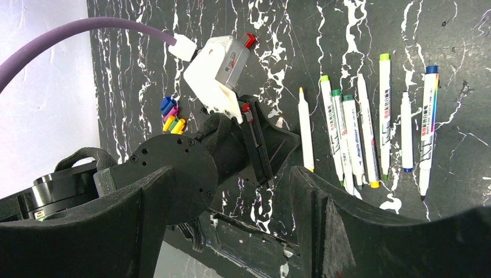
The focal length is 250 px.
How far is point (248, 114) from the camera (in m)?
0.231
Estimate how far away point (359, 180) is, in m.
0.292
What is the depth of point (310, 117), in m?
0.326
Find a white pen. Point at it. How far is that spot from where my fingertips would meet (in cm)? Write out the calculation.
Where the fingertips would meet: at (231, 170), depth ≈ 14.9 cm
White pen: at (367, 128), depth ≈ 27.7 cm
Ahead = object depth − fingertip depth = 27.7 − 14.9 = 12.8 cm
Right of the fingertips ≈ 14.3 cm
Down from the fingertips ≈ -3.1 cm
Total distance = √(ahead² + right² + down²) = √(12.8² + 14.3² + (-3.1)²) = 19.4 cm
